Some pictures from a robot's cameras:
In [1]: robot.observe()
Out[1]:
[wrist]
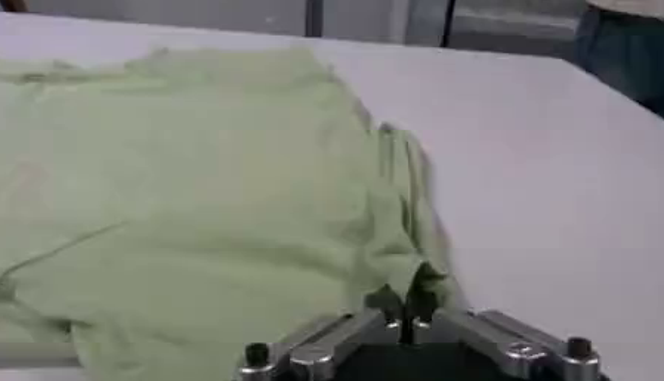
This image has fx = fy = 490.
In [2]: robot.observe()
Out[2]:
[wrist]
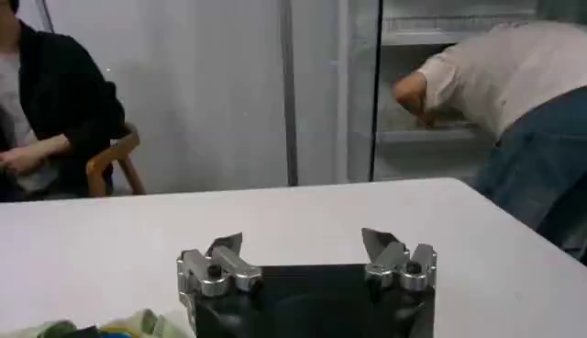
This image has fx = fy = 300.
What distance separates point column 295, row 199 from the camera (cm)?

57.4

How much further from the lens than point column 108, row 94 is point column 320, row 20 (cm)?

46.9

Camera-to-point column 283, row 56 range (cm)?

171.0

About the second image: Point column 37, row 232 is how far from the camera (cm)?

49.3

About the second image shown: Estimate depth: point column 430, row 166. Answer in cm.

170.8

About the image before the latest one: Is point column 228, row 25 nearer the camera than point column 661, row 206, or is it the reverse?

point column 661, row 206

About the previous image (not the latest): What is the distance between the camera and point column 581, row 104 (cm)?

48.0

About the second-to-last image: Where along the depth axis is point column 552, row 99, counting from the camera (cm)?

48.5

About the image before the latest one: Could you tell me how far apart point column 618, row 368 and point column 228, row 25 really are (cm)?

186.9

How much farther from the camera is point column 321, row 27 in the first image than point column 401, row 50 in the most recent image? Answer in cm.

33.3

